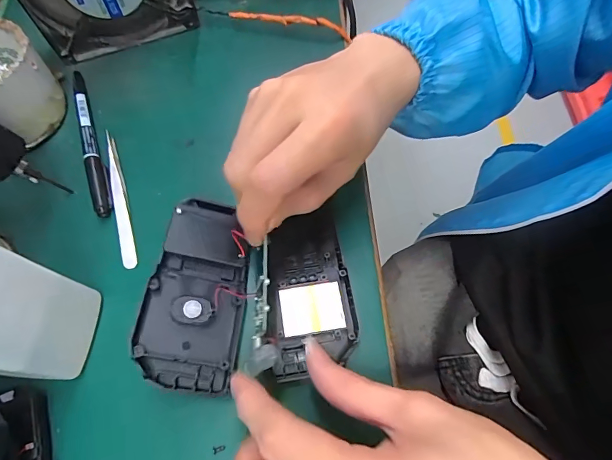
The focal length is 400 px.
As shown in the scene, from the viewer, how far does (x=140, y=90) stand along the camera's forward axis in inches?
12.85

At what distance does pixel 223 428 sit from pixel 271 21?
31.4 centimetres

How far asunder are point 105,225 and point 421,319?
0.311m

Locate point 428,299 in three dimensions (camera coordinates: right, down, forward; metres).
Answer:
(0.129, 0.073, 0.418)

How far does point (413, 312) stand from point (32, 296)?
33.7cm

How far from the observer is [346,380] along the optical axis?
0.195m

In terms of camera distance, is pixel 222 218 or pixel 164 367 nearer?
pixel 164 367

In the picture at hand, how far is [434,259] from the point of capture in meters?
0.420

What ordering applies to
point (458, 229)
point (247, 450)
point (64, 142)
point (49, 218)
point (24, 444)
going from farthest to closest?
point (458, 229) > point (64, 142) > point (49, 218) > point (24, 444) > point (247, 450)

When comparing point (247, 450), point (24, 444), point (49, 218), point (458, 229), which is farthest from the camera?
point (458, 229)

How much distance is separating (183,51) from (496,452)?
35.3cm

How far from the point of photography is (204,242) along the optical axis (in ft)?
0.816

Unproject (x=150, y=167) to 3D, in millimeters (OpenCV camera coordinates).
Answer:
(-116, -46, 295)

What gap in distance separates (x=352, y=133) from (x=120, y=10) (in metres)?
0.239

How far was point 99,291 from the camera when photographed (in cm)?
25.5

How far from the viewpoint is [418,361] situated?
407mm

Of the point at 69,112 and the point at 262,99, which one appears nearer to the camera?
the point at 262,99

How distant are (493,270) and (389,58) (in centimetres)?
23.1

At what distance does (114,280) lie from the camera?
259mm

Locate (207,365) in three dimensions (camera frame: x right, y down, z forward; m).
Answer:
(-0.057, 0.079, 0.231)

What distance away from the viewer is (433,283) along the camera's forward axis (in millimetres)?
419

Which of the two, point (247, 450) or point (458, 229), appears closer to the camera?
point (247, 450)

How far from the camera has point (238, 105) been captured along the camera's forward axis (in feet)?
1.081
